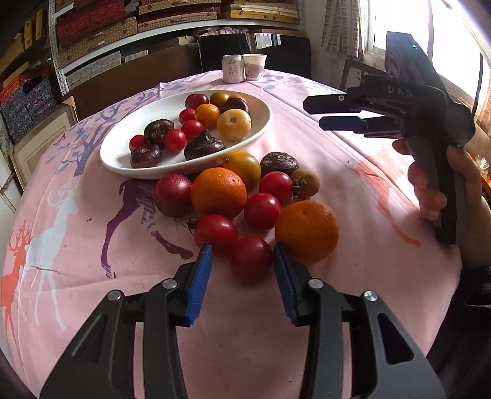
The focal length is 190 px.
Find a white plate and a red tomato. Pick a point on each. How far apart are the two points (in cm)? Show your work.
White plate: pixel (125, 159), depth ≈ 22.2 cm
Red tomato: pixel (250, 257), depth ≈ 11.4 cm
Gap in the image plane ≈ 19.3 cm
Depth gap = 22.2 − 11.4 = 10.8 cm
Total distance = √(gap in the image plane² + depth gap²) = √(19.3² + 10.8²) = 22.1 cm
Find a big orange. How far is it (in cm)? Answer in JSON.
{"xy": [307, 231], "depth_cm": 11.1}
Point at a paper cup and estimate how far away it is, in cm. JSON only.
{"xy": [254, 65], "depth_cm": 45.0}
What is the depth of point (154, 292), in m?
0.068
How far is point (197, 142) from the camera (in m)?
0.186
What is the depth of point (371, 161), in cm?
21.3
